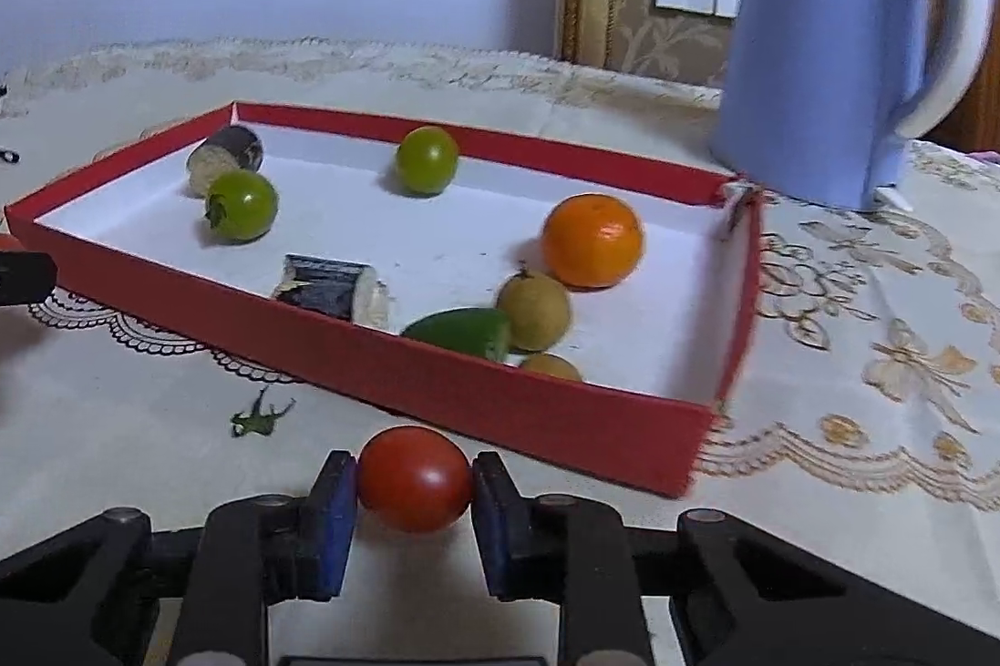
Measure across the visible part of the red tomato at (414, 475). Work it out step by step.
Actual size: about 2.1 cm
Edges: (414, 425), (414, 532)
Apparent size = 532 - 425 = 107 px
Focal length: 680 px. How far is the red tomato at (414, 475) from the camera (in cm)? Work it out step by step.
Depth = focal length * actual size / apparent size = 680 * 2.1 / 107 = 13.3 cm
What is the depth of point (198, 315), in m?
0.24
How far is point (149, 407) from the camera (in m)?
0.22
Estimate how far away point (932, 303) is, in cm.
27.6
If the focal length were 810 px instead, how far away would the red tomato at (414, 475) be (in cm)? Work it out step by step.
Depth = focal length * actual size / apparent size = 810 * 2.1 / 107 = 15.9 cm
